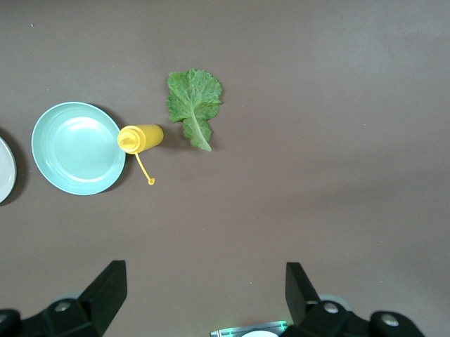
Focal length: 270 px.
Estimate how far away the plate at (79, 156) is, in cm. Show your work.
True size ~ 19.7 cm
Edges: (66, 103), (88, 194)
Size in the image = sqrt((88 - 66)**2 + (194 - 103)**2) = 94 px
Distance from the camera = focal length * true size / size in the image = 270 * 19.7 / 94 = 56.6 cm
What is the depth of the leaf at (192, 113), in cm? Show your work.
True size ~ 15.0 cm
Edges: (191, 143), (195, 69)
Size in the image = sqrt((195 - 191)**2 + (143 - 69)**2) = 74 px
Distance from the camera = focal length * true size / size in the image = 270 * 15.0 / 74 = 54.7 cm
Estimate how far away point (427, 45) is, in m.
0.55
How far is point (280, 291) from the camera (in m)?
0.66
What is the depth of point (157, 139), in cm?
53.4
